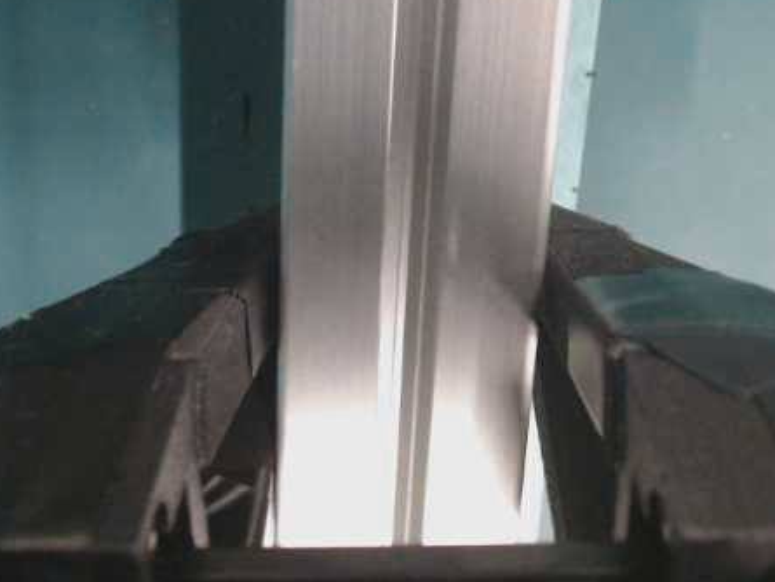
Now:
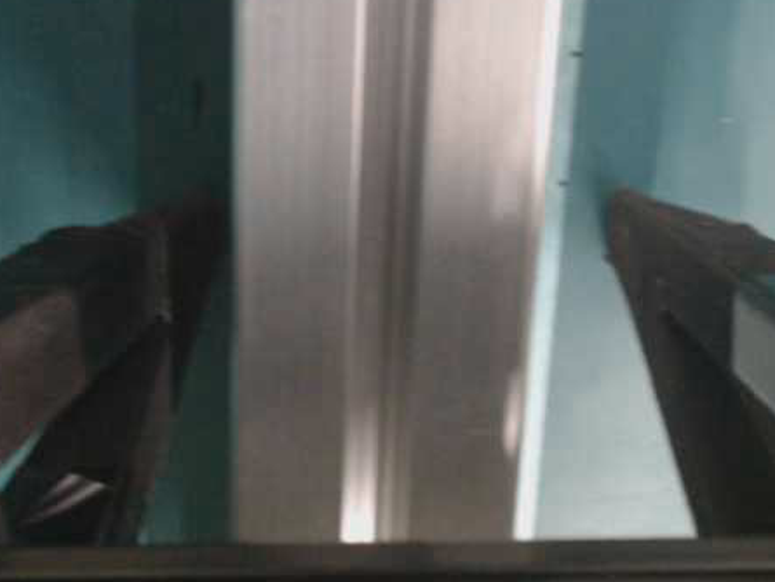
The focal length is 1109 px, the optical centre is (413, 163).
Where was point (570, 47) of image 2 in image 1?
[584, 67]
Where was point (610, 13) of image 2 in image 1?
[620, 38]
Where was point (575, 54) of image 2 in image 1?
[589, 74]
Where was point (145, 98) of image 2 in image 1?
[198, 111]
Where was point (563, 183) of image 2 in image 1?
[576, 190]
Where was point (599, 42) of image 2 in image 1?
[610, 65]
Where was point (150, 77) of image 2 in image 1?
[203, 92]
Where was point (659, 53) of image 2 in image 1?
[664, 74]
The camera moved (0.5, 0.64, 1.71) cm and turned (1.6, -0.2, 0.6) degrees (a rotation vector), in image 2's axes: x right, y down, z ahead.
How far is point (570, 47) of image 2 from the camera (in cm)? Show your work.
Same point in image 1: (584, 67)
Lens distortion: small
Corrected for the turn = (584, 67) rotated by (-1.6, 0.2, -0.6) degrees = (587, 96)
Shift in y = 96 − 47 = 49 px
Pixels from centre = 96 − 163 = -67 px
Depth = (focal length × move down − pixels from centre × move ahead) ÷ shift = (1109 × 0.64 − (-67) × 1.71) ÷ 49 = (709.76 − (-114.57)) ÷ 49 = 824.33 ÷ 49 = 16.8 cm
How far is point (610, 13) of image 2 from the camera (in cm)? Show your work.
Same point in image 1: (620, 38)
Lens distortion: small
Corrected for the turn = (620, 38) rotated by (-1.6, 0.2, -0.6) degrees = (622, 67)
Shift in y = 67 − 13 = 54 px
Pixels from centre = 67 − 163 = -96 px
Depth = (focal length × move down − pixels from centre × move ahead) ÷ shift = (1109 × 0.64 − (-96) × 1.71) ÷ 54 = (709.76 − (-164.16)) ÷ 54 = 873.92 ÷ 54 = 16.2 cm
